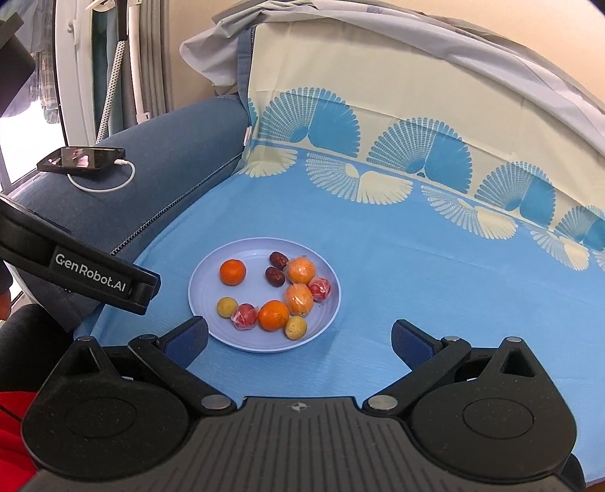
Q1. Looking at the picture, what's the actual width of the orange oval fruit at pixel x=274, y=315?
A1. 4 centimeters

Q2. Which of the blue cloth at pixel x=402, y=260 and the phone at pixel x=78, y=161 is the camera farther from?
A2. the blue cloth

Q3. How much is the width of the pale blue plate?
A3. 19 centimeters

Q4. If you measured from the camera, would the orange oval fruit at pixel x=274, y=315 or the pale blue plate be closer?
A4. the orange oval fruit

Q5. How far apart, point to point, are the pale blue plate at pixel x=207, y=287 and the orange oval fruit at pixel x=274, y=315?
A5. 11 centimeters

